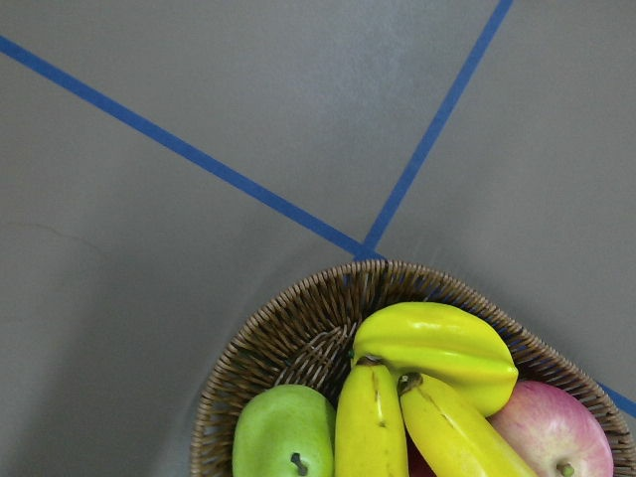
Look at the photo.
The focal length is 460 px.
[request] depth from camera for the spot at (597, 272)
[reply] 366 mm
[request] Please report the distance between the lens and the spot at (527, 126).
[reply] 366 mm
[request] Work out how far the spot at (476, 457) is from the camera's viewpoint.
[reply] 233 mm
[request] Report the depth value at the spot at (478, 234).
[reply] 354 mm
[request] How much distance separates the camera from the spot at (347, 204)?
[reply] 341 mm
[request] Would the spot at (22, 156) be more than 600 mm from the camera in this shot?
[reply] Nope
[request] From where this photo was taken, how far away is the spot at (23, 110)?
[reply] 313 mm
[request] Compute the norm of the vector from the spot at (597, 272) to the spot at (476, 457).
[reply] 212 mm
